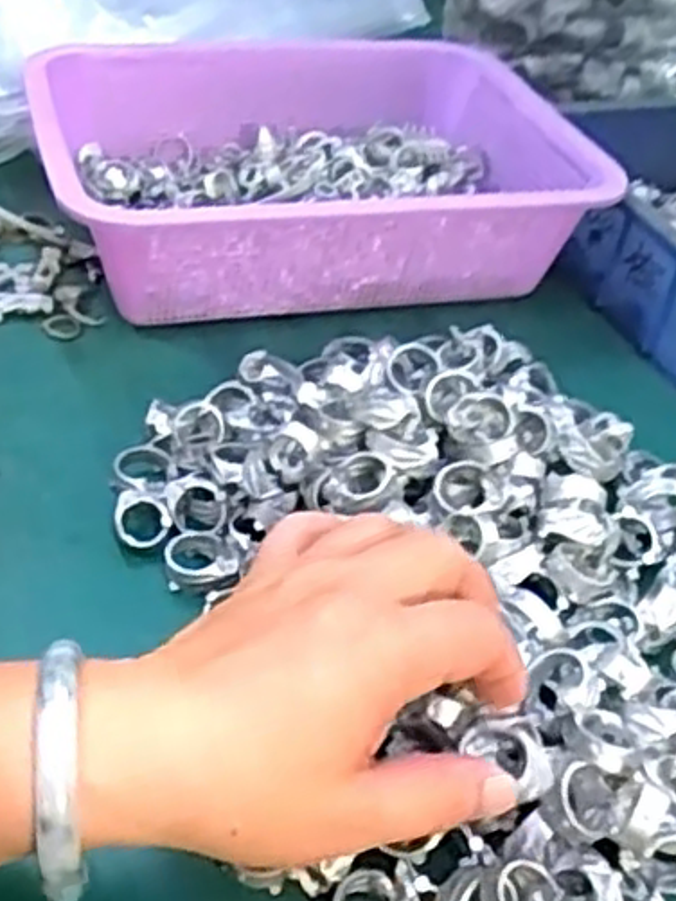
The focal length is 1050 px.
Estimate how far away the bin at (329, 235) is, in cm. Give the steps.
Edges: (49, 186), (628, 178)
Physical span ~ 34.3 cm
Span in the image = sqrt((628 - 49)**2 + (186 - 178)**2) = 579 px
Depth = focal length * physical span / span in the image = 1050 * 34.3 / 579 = 62.2 cm
